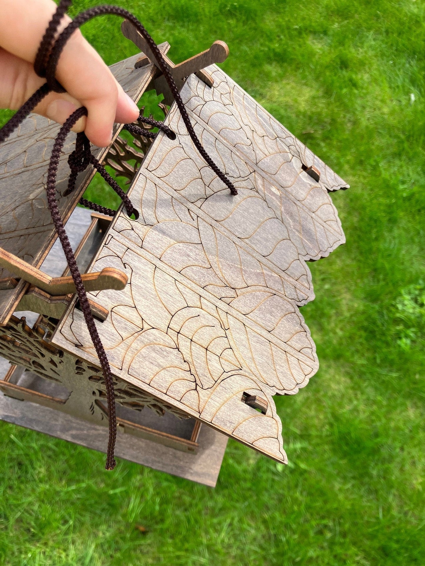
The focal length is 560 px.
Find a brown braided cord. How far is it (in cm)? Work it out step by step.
Location: (77, 280)
Endpoints: (63, 124), (114, 464)
Span in the image = √((114 − 63)² + (464 − 124)²) = 344 px
Real span ≈ 17.0 cm
Distance from the camera = focal length × real span / span in the image = 560 × 17.0 / 344 = 27.7 cm
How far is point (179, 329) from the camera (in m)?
0.330
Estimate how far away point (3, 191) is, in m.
0.367
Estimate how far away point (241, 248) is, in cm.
38.0
